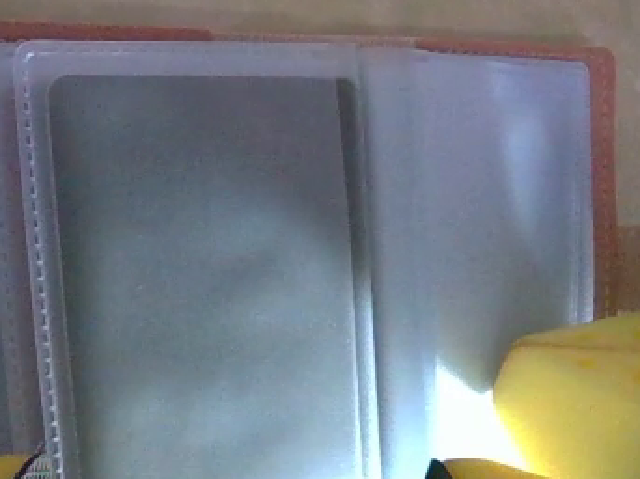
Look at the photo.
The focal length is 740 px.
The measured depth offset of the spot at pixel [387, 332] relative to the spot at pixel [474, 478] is 1.8 in.
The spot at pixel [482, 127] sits 5.9 in from the camera.
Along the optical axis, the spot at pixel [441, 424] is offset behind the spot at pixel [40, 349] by 1.9 in.
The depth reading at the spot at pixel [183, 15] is 4.6 in.
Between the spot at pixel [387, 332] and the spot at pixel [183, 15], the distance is 2.5 in.
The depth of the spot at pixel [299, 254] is 4.6 in.
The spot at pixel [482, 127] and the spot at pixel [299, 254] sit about 2.1 in from each other.
